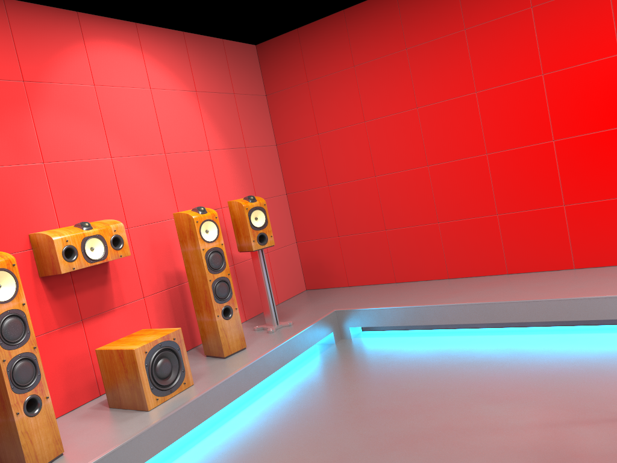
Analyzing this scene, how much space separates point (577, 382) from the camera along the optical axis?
9.19 ft

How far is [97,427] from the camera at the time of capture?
9.43 ft

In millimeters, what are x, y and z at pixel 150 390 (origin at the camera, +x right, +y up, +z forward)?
(-880, -887, 2973)

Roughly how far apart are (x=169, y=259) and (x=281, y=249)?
56.6 inches

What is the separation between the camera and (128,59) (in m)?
3.92

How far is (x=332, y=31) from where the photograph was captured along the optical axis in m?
4.82

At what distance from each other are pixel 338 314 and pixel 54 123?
2.50 metres

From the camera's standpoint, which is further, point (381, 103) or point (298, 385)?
point (381, 103)

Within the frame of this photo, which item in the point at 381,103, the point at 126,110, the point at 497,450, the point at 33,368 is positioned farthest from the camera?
the point at 381,103

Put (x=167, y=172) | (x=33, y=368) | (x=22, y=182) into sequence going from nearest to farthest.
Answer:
(x=33, y=368)
(x=22, y=182)
(x=167, y=172)

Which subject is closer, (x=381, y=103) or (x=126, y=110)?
(x=126, y=110)

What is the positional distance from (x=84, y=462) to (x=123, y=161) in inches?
80.6

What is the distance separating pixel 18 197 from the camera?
311cm

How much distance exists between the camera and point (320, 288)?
5.38 meters

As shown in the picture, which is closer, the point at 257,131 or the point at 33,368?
the point at 33,368

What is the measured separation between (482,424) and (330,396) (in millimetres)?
1003

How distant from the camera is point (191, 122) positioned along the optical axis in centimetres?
438

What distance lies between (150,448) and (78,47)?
259 cm

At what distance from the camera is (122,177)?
3.74 m

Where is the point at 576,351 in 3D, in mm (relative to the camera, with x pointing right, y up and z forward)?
(1605, -719, 3194)

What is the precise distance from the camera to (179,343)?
3.19m

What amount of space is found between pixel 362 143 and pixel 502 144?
1.23m

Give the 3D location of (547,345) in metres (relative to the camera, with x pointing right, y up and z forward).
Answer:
(1.52, -0.72, 3.39)
